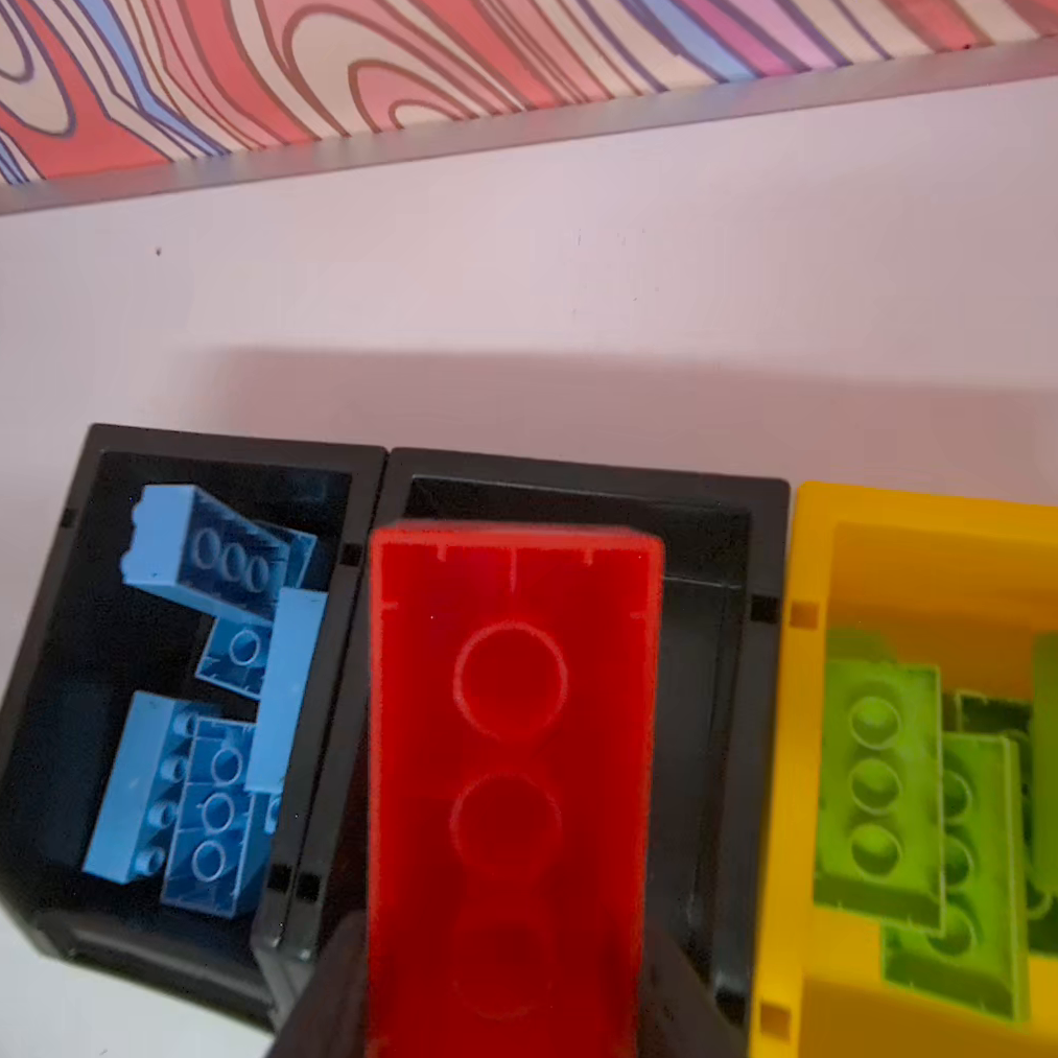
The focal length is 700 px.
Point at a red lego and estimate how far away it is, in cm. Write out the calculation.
Location: (512, 613)
Opposite edges: (370, 815), (647, 824)
Size in the image = sqrt((647 - 370)^2 + (824 - 815)^2) = 277 px
Physical size: about 3.1 cm
Depth = focal length * physical size / size in the image = 700 * 3.1 / 277 = 7.8 cm
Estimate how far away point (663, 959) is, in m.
0.083
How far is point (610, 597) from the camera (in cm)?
7.8
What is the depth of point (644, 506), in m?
0.205
